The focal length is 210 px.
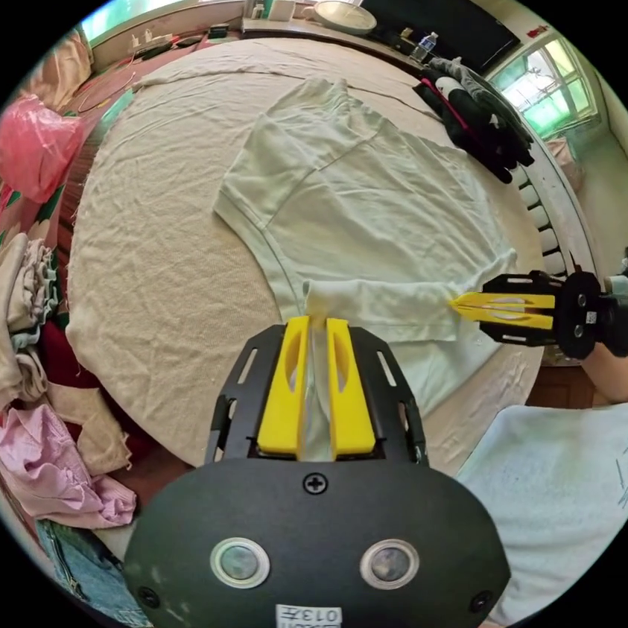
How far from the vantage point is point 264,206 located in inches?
7.81

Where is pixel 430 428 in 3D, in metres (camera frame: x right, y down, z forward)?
(0.153, 0.150, 0.224)

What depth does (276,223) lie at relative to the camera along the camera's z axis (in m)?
0.202

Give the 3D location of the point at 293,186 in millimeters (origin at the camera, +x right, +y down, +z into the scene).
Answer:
(-23, -136, 200)

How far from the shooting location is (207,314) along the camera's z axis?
0.178 meters

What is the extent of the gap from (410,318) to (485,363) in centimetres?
19.7

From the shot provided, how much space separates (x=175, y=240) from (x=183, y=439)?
19.3 cm

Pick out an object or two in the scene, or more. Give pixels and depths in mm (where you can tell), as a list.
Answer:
- white t-shirt [374, 204]: 243 mm
- pink bag [32, 152]
- beige-covered bed [159, 256]: 170 mm

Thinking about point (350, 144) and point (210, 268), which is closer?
point (210, 268)

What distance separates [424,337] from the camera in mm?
226

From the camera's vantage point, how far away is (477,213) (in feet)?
1.072

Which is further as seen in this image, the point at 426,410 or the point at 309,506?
the point at 426,410

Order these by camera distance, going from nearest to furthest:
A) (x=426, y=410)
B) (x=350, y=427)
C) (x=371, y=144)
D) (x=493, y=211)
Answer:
1. (x=350, y=427)
2. (x=426, y=410)
3. (x=371, y=144)
4. (x=493, y=211)

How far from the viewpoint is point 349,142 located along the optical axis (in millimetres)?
256

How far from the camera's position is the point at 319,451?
17.8 centimetres

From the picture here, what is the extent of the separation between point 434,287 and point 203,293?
0.834 feet

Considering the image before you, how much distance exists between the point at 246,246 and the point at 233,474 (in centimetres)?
19.2

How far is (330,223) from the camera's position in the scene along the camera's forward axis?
215 mm
